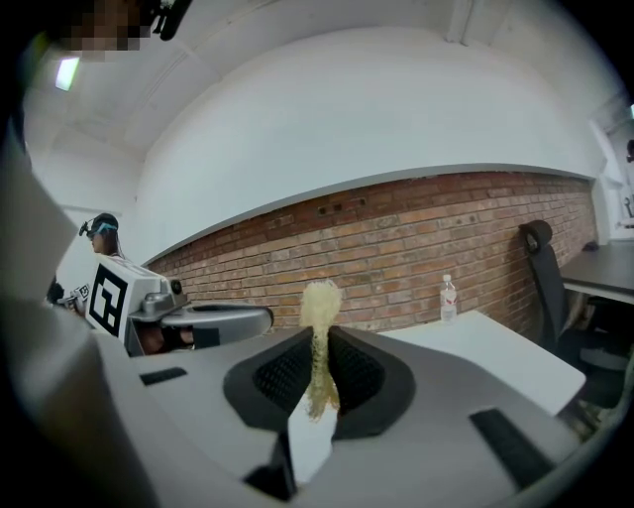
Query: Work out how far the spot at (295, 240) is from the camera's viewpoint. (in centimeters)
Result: Approx. 74.4 cm
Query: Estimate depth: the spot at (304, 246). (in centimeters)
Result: Approx. 73.3 cm
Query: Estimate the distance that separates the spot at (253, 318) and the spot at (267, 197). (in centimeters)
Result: Approx. 61.1 cm
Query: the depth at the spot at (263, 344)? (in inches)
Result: Approx. 2.9 in
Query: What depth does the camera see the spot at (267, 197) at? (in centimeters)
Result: Approx. 62.1 cm
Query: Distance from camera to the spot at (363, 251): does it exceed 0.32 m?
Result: Yes
